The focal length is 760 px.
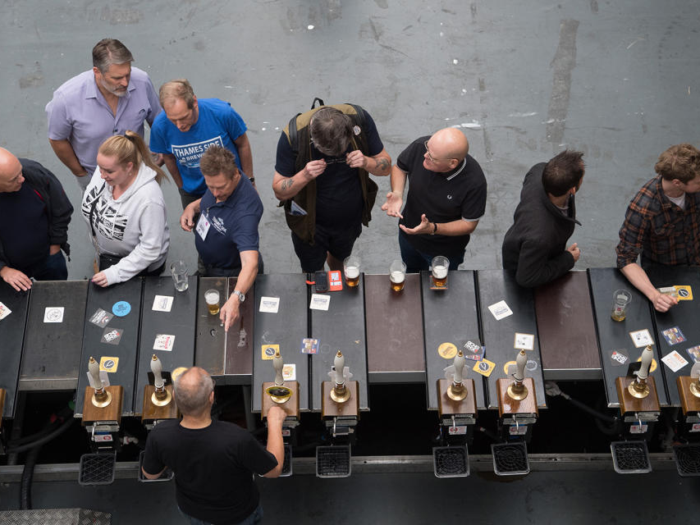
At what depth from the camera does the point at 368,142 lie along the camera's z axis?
421 centimetres

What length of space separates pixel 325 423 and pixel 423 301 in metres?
0.80

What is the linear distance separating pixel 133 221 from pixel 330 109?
3.88 feet

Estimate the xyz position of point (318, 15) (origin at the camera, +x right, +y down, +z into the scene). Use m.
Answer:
(-0.27, -2.14, 6.55)

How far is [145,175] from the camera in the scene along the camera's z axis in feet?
12.9

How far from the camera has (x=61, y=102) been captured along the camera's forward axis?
4278mm

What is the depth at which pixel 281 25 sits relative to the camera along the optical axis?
649cm

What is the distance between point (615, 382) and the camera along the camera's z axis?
11.9 feet

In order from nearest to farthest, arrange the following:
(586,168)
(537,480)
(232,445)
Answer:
(232,445), (537,480), (586,168)

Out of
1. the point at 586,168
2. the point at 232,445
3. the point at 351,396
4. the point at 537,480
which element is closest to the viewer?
the point at 232,445

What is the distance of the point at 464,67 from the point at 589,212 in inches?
65.1

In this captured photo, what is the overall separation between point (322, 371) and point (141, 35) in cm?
401

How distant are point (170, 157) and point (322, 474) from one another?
2.03m

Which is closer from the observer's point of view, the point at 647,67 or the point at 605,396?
the point at 605,396

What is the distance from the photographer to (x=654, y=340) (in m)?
3.78

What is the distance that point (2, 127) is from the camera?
5859 millimetres

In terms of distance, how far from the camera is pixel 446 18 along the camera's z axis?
6513 millimetres

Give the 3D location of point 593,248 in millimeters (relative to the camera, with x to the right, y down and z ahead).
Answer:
(1708, -95, 5330)

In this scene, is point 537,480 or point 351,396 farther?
point 537,480

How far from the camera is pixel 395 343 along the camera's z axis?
12.4 ft

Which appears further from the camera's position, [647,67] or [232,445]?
[647,67]

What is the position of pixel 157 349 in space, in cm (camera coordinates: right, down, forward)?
(-96, 43, 374)

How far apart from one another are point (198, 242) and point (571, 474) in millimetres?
2460
